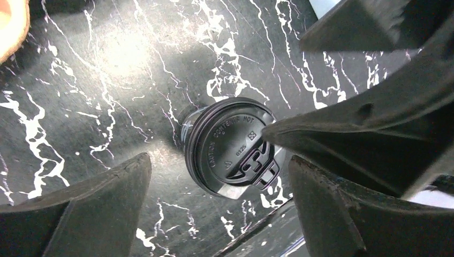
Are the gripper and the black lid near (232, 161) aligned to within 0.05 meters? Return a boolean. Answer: True
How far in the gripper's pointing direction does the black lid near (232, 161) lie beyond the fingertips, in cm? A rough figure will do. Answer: 2
